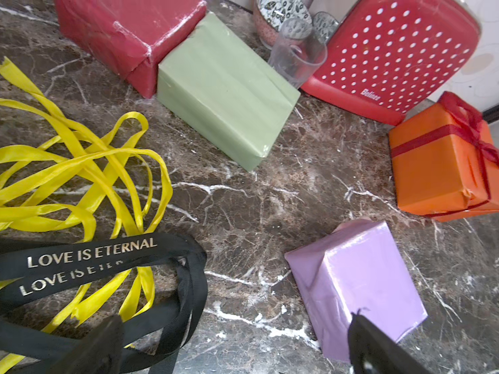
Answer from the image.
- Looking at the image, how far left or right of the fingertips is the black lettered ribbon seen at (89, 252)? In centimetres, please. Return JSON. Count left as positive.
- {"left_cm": 15.5}
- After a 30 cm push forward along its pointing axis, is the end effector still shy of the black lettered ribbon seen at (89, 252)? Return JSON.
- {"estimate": false}
